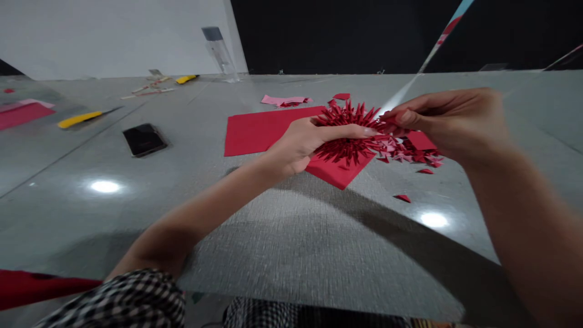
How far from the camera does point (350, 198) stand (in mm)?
264

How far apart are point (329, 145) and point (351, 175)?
0.15m

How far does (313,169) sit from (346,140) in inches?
6.19

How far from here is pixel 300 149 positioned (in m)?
0.14

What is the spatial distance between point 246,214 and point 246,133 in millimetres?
281

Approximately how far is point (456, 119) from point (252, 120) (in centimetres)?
43.4

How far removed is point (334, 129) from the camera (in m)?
0.14

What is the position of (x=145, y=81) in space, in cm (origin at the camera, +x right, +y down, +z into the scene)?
(-69.3, -51.2, 66.3)

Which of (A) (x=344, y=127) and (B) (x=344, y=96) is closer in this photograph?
(A) (x=344, y=127)

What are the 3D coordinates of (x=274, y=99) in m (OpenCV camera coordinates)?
(-0.071, -0.307, 0.501)

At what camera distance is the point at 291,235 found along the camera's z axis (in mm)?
228

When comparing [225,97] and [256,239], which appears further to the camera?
[225,97]

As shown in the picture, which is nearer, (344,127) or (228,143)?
(344,127)

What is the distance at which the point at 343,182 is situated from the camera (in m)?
0.28

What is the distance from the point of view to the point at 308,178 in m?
0.29

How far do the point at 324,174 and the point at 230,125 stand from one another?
0.34 m

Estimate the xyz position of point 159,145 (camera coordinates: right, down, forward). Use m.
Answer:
(-0.352, -0.066, 0.373)

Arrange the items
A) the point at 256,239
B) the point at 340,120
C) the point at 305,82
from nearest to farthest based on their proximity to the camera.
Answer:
the point at 340,120, the point at 256,239, the point at 305,82

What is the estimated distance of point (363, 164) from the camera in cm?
31.3

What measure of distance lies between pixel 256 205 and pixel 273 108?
40.8 cm

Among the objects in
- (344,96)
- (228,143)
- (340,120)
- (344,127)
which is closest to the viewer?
(344,127)

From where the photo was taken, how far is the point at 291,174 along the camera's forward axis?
162 millimetres

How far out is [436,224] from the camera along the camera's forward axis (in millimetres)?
233
